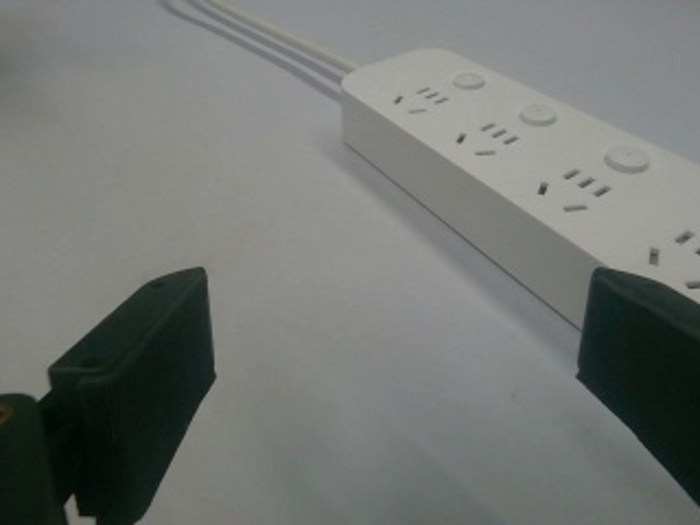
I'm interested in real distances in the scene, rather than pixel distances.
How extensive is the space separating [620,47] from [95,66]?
0.363 metres

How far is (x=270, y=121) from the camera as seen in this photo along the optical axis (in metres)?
0.269

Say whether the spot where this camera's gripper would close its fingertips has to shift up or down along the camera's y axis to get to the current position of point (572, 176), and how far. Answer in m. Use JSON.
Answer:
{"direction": "up", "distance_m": 0.038}

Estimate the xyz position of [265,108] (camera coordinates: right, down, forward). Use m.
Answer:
(-0.050, -0.091, 0.280)

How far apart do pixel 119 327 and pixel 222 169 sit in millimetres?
178

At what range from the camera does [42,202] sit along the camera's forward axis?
228mm

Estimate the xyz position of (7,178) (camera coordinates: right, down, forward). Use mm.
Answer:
(-178, -44, 243)

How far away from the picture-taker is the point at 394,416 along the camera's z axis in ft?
0.471

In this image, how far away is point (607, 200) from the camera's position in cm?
15.9

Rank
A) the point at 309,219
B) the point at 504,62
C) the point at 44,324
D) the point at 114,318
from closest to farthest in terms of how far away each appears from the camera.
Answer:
the point at 114,318, the point at 44,324, the point at 309,219, the point at 504,62

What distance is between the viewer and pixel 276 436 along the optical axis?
0.141 m

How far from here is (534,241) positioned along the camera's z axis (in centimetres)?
16.1

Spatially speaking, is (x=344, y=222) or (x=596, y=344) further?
(x=344, y=222)

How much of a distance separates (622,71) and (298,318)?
0.260m

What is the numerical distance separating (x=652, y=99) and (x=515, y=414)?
220mm

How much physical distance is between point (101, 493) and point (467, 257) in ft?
0.498

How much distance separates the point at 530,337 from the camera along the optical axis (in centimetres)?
16.1

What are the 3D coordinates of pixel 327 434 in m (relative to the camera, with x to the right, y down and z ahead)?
(-0.007, 0.051, 0.141)

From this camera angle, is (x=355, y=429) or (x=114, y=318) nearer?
(x=114, y=318)

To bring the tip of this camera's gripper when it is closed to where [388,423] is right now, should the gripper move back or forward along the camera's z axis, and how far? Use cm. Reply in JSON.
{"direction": "forward", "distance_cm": 3.0}

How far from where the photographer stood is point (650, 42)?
319 mm

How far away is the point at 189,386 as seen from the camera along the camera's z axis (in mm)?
83

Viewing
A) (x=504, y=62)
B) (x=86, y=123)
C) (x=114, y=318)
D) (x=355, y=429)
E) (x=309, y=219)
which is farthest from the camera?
(x=504, y=62)

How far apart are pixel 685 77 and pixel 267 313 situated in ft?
0.931

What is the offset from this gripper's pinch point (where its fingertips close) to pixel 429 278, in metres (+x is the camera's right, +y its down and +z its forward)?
(0.023, 0.000, 0.069)

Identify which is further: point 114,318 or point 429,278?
point 429,278

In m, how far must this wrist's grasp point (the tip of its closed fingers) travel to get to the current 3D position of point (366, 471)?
0.056
